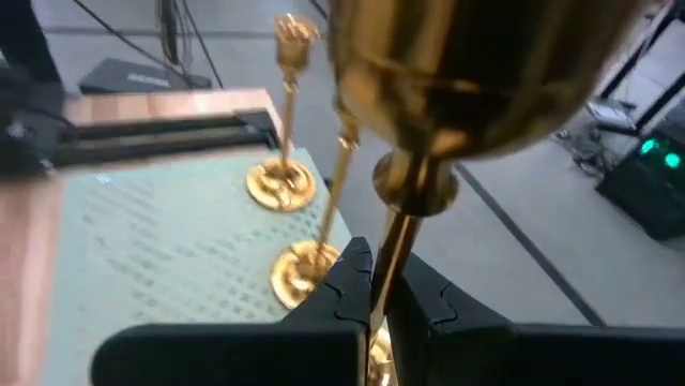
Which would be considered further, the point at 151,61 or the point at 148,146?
the point at 151,61

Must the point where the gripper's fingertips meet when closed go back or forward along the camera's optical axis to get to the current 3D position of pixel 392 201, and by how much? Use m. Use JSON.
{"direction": "back", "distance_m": 0.040}

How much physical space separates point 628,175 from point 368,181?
1572 mm

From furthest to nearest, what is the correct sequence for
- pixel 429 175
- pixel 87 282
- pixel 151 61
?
pixel 151 61 > pixel 87 282 > pixel 429 175

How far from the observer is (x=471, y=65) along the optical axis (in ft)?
0.160

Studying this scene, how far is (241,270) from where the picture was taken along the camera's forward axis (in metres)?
0.285

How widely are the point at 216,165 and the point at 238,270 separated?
12.3 centimetres

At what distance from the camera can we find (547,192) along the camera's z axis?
6.991 ft

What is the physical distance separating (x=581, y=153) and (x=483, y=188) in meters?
0.978

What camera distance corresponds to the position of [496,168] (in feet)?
7.221

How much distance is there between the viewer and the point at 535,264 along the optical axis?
1.709 metres

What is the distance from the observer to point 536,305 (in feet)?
5.072

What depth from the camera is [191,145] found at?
569 millimetres

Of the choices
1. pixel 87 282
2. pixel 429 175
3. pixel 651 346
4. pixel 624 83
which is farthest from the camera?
pixel 624 83

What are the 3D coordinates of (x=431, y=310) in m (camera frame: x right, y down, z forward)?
(0.016, 0.021, 0.062)

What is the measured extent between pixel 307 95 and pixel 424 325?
242.5 cm

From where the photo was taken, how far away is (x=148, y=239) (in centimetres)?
28.5

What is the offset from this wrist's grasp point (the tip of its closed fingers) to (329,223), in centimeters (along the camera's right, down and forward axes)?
(-1.9, 0.1, 12.3)

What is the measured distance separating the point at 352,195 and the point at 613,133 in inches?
88.49

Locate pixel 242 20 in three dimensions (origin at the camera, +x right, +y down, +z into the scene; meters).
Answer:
(-0.841, -1.456, 2.905)

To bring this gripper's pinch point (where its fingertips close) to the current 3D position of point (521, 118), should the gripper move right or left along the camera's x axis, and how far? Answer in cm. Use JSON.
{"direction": "right", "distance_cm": 1.7}

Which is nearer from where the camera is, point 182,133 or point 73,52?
point 182,133

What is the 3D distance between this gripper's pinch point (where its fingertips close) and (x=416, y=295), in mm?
42

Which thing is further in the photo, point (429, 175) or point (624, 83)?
point (624, 83)

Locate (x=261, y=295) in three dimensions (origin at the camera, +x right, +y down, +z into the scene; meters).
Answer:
(-0.064, 0.080, 0.275)

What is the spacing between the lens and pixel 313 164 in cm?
38.6

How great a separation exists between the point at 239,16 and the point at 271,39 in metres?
0.432
